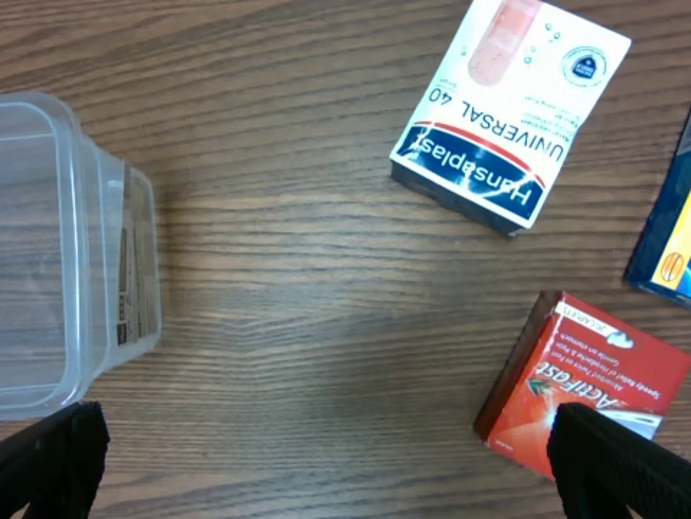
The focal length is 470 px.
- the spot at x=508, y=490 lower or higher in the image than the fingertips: lower
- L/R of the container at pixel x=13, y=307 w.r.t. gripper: left
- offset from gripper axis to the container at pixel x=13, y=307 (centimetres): left by 19.6; down by 8.0
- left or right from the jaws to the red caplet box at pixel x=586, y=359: right
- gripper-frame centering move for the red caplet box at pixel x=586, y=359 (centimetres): right by 13.0; down by 6.9
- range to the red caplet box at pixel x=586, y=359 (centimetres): 22.8
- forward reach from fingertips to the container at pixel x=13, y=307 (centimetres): 18.1
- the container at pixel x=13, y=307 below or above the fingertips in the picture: above
